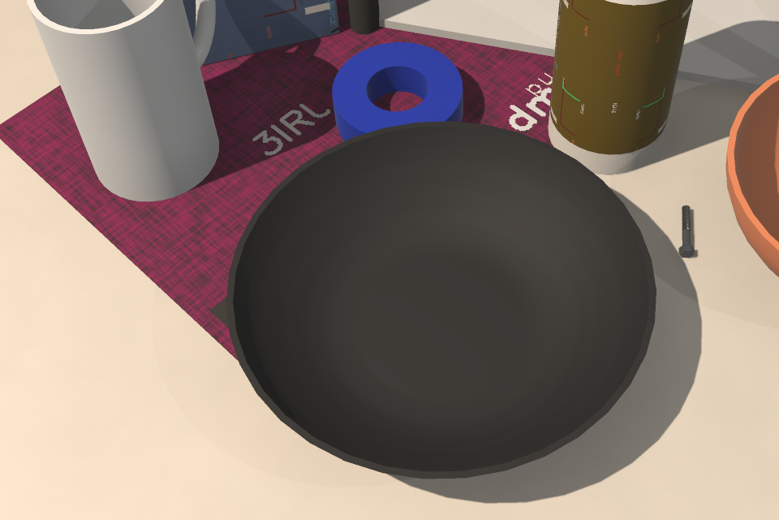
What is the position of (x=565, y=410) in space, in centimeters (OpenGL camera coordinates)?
(7.3, -6.3, -47.9)

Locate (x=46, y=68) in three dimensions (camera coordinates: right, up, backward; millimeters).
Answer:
(-191, 106, -640)

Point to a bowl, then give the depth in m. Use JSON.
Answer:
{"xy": [441, 300], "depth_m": 0.532}

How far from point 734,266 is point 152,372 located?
0.902 feet

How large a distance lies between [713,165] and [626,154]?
0.158 feet

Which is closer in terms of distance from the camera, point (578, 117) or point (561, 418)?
point (561, 418)

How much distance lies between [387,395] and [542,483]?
0.08 m

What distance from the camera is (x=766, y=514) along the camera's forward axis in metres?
0.47

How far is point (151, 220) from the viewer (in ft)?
1.88

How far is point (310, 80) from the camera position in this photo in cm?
62.4

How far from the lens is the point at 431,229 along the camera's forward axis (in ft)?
1.82

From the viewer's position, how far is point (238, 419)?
50.7 cm

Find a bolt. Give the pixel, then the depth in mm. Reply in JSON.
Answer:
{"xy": [686, 227], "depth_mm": 549}

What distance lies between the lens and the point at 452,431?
490 millimetres

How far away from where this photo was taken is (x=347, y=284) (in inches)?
21.23

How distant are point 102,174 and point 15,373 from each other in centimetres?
11.0

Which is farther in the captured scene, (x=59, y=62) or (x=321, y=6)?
(x=321, y=6)

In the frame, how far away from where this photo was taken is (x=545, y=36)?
626mm

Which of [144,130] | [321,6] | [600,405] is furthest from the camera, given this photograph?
[321,6]
